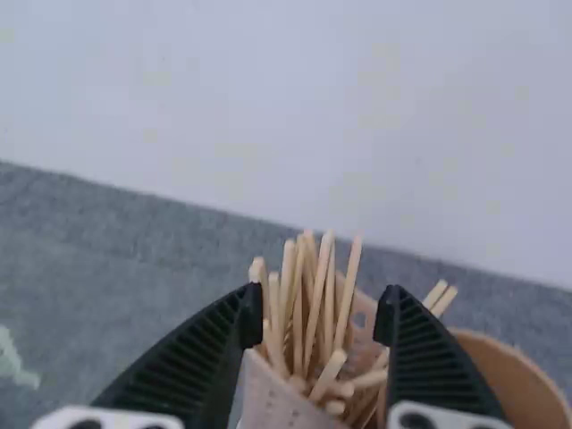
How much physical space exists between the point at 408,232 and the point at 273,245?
0.155 metres

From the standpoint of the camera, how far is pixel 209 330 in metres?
0.102

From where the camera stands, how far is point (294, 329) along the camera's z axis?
20.6 cm

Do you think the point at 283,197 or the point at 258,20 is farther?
the point at 283,197

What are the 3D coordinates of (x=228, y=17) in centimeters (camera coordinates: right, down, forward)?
(-5.5, -16.5, 33.7)

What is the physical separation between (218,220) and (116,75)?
177mm

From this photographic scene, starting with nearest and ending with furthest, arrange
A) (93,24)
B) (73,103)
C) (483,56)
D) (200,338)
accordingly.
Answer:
(200,338) < (483,56) < (93,24) < (73,103)

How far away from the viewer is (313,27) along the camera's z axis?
1.080 feet

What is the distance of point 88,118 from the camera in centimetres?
43.2

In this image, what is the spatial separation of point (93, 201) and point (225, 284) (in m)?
0.182

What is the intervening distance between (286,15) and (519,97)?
20.4 centimetres

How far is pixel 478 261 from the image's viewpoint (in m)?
0.468

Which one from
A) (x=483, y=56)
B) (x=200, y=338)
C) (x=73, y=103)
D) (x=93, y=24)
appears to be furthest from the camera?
(x=73, y=103)

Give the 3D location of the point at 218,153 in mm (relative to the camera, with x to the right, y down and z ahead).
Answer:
(-82, -67, 434)

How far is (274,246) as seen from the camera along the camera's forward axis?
0.441 m

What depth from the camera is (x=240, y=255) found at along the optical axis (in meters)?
0.425

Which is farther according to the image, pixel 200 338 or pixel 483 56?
pixel 483 56

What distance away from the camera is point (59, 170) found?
1.553 feet

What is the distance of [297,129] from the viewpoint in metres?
0.397

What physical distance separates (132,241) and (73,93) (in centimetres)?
16.3

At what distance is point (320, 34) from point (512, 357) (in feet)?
0.888

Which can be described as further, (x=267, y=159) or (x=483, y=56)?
(x=267, y=159)

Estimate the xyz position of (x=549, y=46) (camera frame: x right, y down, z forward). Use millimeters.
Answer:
(193, -128, 306)
